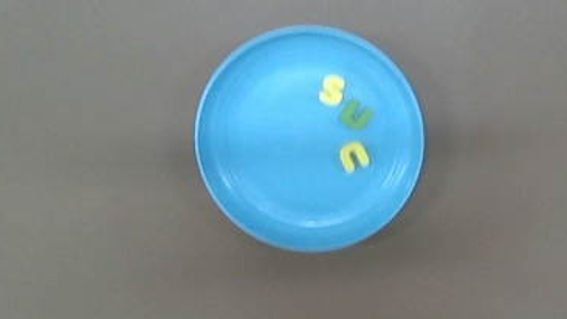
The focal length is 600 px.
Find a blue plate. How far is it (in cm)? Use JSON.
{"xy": [309, 116], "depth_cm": 52.6}
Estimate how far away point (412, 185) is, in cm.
52.8
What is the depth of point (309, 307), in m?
0.59
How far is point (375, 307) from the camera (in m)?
0.59
